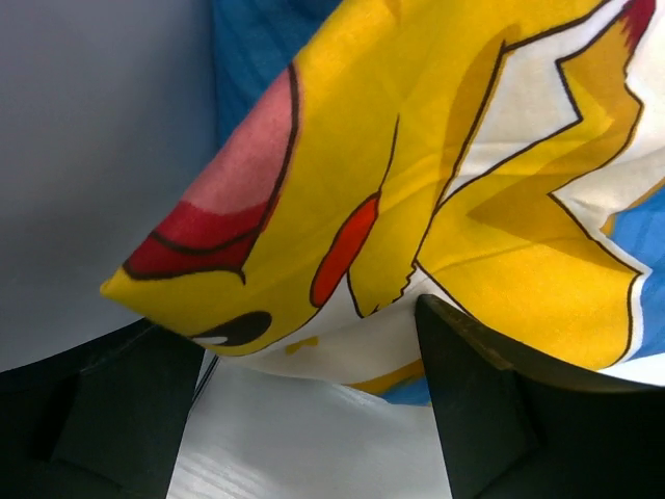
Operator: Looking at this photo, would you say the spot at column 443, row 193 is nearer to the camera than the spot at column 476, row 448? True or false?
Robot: false
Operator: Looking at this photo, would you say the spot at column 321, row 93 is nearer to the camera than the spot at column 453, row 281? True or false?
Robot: true
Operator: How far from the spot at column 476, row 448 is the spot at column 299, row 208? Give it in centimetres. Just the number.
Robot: 7
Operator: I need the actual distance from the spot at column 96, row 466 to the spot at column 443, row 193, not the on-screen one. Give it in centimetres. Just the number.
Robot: 10
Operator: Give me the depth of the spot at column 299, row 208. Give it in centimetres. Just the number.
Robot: 9
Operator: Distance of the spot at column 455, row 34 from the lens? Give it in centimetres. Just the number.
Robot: 8
